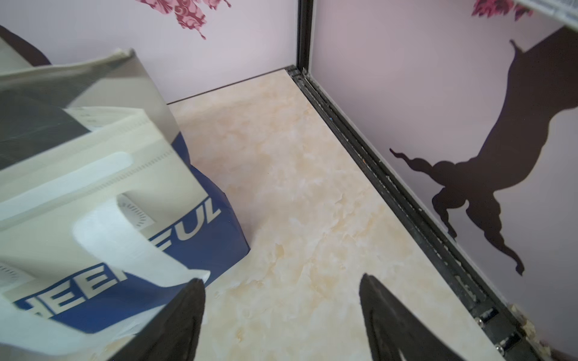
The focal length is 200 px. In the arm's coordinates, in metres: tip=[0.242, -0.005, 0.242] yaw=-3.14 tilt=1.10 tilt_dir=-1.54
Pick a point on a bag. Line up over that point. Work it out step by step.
Bag: pixel (117, 223)
Spot straight below the gripper: (292, 319)
Error right in the image ≈ -0.118 m
Error up in the image ≈ 0.041 m
Image right, in the arm's axes = (cos(yaw), sin(yaw)) = (cos(-3.14), sin(-3.14)) = (-1.000, -0.002)
Image up, in the arm's axes = (-sin(yaw), cos(yaw)) = (0.002, -1.000)
Move = error right * image right + error up * image up = -0.118 * (-1.000, -0.002) + 0.041 * (0.002, -1.000) = (0.118, -0.041) m
Target = tip + move = (0.242, -0.005) + (0.118, -0.041) = (0.360, -0.046) m
Length of the move = sqrt(0.118^2 + (-0.041)^2) = 0.125 m
Lined up before the move (within 0.02 m)? 0.125 >= 0.02, so no
